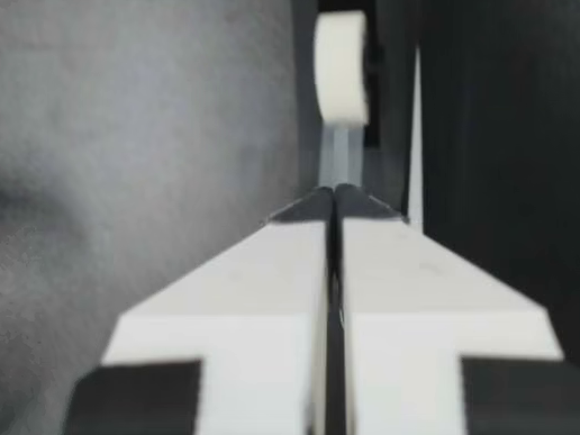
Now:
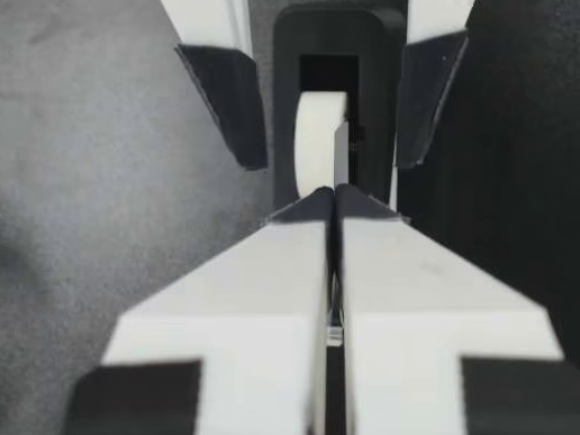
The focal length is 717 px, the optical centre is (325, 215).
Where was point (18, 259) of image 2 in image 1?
[54, 206]
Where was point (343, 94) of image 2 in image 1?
[361, 15]
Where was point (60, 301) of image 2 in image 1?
[94, 245]
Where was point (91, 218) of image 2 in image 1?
[122, 162]
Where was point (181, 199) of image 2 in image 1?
[209, 138]
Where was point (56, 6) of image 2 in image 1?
out of view
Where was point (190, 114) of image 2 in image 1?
[215, 53]
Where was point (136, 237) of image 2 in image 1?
[166, 179]
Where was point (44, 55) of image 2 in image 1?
[72, 5]
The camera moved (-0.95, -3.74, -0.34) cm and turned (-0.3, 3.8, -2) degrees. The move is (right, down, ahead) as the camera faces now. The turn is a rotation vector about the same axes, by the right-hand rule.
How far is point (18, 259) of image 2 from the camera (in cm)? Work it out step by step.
In image 1: (54, 206)
Lens distortion: small
Corrected for the turn = (54, 206) rotated by (0.3, -3.8, 2) degrees = (-1, 191)
Shift in y = 191 - 259 = -68 px
Pixels from centre = 191 - 215 = -24 px
Depth = (focal length · move down - pixels from centre · move ahead) / shift = (717 · (-3.74) - (-24) · (-0.34)) / (-68) = (-2681.58 - 8.16) / (-68) = -2689.74 / (-68) = 39.6 cm
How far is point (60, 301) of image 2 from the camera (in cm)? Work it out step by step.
In image 1: (94, 245)
Lens distortion: small
Corrected for the turn = (94, 245) rotated by (0.3, -3.8, 2) degrees = (39, 233)
Shift in y = 233 - 301 = -68 px
Pixels from centre = 233 - 215 = 18 px
Depth = (focal length · move down - pixels from centre · move ahead) / shift = (717 · (-3.74) - 18 · (-0.34)) / (-68) = (-2681.58 - (-6.12)) / (-68) = -2675.46 / (-68) = 39.3 cm
